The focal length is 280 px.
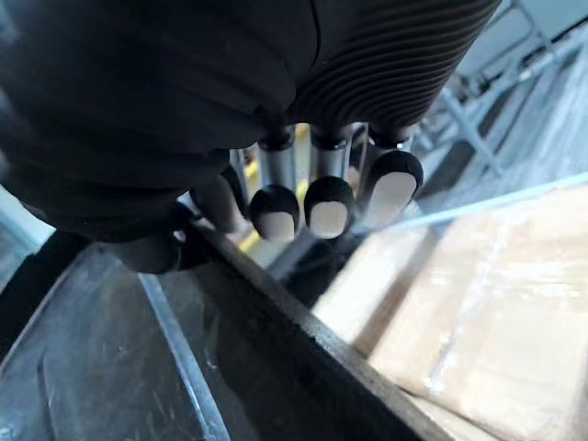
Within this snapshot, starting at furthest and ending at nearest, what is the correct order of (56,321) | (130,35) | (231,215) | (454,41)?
(56,321) → (231,215) → (454,41) → (130,35)

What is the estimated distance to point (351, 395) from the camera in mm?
74

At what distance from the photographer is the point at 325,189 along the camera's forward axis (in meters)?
0.109

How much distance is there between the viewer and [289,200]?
11.0 cm

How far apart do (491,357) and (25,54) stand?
28.7cm

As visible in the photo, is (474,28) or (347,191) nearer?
(474,28)

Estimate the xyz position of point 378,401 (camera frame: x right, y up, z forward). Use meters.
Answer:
(0.023, -0.044, 0.072)

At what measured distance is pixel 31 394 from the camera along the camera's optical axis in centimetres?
15.5

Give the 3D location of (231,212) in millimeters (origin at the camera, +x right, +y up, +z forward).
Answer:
(-21, 8, 106)

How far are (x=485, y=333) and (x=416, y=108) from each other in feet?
0.743

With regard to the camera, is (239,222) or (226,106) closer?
(226,106)

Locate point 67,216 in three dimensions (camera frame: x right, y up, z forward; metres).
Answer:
(-0.047, 0.003, 0.059)

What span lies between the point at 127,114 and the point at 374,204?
0.088 meters

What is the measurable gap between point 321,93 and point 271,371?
8.0cm

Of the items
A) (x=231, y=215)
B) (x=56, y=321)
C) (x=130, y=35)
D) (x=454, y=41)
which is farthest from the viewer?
(x=56, y=321)

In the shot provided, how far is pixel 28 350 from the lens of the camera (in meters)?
0.187

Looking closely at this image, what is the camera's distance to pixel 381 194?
0.105 metres

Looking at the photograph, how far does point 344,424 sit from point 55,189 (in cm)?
8.6

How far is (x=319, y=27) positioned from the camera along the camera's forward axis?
1.99 inches

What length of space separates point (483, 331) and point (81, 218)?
279 millimetres

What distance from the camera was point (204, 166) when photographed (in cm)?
6.3

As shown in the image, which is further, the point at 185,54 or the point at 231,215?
the point at 231,215

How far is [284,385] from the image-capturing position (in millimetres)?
82
